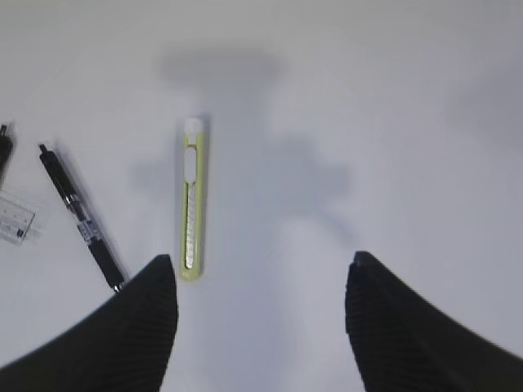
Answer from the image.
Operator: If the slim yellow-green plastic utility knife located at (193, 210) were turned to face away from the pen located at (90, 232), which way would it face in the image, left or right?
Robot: right
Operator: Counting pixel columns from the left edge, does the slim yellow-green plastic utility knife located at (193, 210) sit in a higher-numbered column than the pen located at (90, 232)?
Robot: yes
